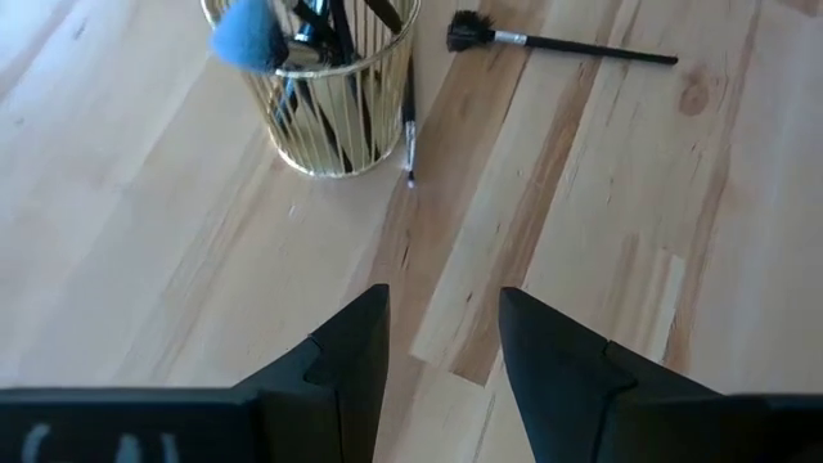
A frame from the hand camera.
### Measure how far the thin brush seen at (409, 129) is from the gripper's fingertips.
roughly 160 millimeters

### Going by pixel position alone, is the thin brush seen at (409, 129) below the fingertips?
no

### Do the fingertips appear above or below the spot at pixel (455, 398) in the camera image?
above

